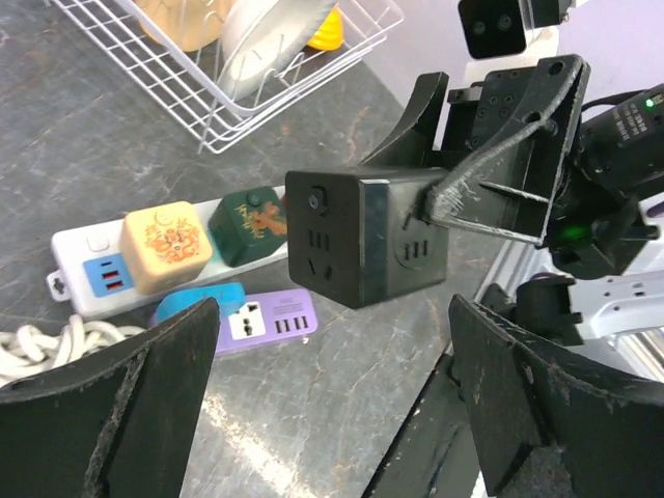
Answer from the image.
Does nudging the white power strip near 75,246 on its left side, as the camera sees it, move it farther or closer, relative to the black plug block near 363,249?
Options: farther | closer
closer

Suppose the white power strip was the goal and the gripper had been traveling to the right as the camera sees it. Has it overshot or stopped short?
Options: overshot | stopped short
overshot

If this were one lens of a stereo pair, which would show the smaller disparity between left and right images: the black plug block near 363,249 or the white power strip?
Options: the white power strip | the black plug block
the white power strip

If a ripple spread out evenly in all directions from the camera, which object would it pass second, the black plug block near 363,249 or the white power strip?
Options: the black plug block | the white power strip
the white power strip

